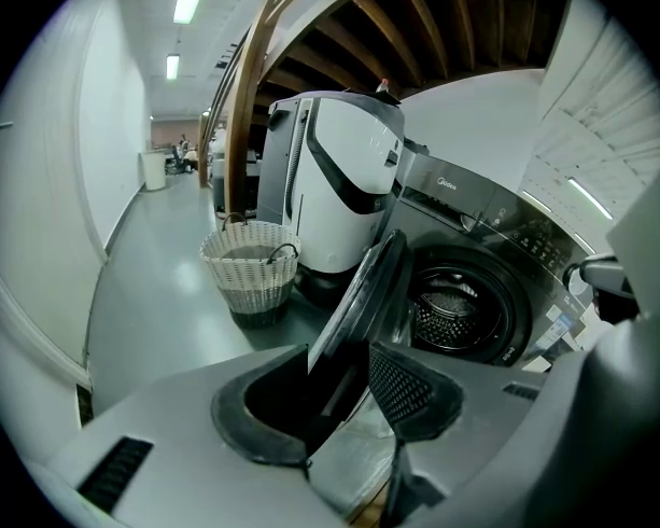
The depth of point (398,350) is 0.075m.
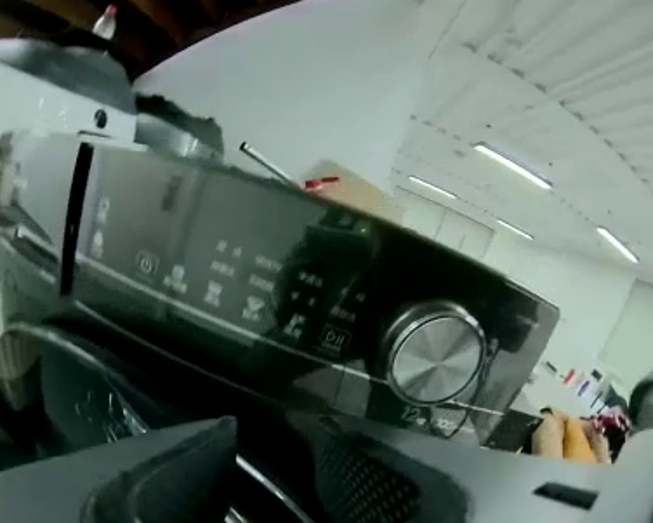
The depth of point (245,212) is 0.149m.
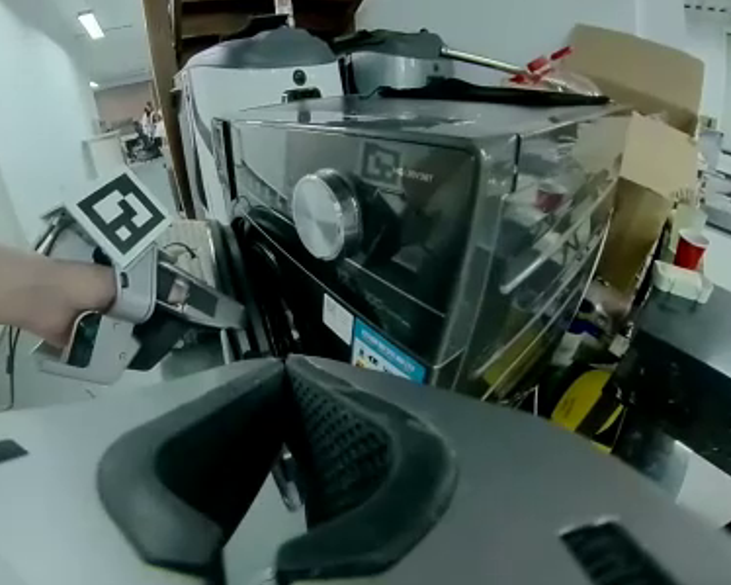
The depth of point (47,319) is 0.141m.
